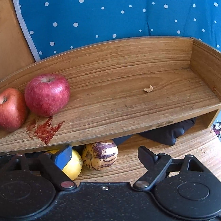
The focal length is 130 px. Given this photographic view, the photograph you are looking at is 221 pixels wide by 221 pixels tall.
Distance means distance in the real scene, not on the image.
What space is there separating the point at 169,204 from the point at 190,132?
204 mm

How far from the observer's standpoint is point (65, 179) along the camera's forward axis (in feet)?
0.19

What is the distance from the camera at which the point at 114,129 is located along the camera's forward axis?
15.1 cm

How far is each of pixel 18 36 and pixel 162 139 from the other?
0.956ft

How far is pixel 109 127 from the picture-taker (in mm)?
154

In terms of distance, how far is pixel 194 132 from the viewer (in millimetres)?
198

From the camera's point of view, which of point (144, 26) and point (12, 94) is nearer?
point (12, 94)

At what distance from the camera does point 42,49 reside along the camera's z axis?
0.549 feet

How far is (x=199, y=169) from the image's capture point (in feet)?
0.23

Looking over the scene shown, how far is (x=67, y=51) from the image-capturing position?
17.5 centimetres

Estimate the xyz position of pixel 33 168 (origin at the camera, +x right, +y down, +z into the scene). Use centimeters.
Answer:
(-5.7, 4.3, 7.5)

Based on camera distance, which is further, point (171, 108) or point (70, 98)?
point (70, 98)

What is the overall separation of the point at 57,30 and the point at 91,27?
5.0cm

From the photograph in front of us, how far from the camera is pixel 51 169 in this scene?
66mm

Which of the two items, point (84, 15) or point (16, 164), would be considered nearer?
point (16, 164)

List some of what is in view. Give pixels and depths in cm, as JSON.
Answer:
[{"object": "wooden shelf", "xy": [120, 95], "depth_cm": 18.9}, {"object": "darkest apple", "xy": [47, 94], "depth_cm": 14.6}, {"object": "wood-grain worktop", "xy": [180, 153], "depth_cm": 17.9}, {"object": "small dry scrap", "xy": [148, 88], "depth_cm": 18.8}, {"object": "striped cream-and-purple fruit", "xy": [100, 155], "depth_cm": 15.4}, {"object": "dark cloth", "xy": [163, 134], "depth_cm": 19.0}]

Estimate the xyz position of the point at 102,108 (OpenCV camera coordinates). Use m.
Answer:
(-0.010, -0.003, 0.177)

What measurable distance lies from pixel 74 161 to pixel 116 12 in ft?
0.72
